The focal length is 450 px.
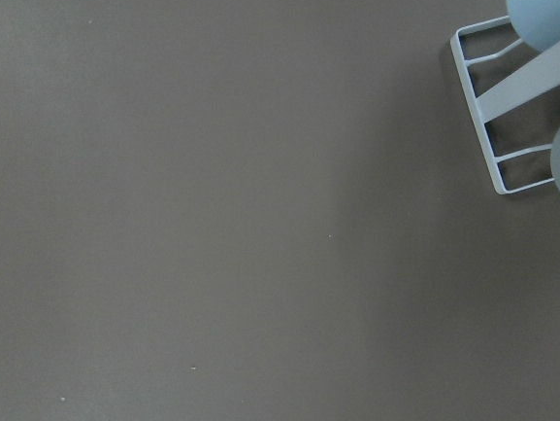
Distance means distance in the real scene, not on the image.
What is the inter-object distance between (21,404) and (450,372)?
34.4 cm

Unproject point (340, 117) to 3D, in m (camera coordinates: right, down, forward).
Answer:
(0.048, -0.074, 0.360)

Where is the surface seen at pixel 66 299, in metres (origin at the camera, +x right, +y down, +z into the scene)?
(-0.172, 0.072, 0.365)

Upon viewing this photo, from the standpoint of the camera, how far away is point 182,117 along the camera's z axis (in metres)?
0.367

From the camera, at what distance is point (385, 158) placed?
1.172 feet

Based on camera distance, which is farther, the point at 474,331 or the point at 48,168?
the point at 48,168

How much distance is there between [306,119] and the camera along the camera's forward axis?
36.2 cm

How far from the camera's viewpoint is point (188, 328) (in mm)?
359

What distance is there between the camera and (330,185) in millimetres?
358

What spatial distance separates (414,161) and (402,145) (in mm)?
16

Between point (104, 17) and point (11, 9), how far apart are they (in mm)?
79

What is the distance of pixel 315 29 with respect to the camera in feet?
1.196

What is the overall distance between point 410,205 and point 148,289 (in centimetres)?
21.9

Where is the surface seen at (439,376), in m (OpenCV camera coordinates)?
(0.125, 0.130, 0.348)

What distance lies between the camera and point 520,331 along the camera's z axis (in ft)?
1.135

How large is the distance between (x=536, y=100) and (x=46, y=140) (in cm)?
39.3

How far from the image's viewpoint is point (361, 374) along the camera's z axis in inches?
13.81

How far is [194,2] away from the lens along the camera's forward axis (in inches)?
14.58

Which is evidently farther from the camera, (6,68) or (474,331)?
(6,68)

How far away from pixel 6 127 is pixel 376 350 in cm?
34.9
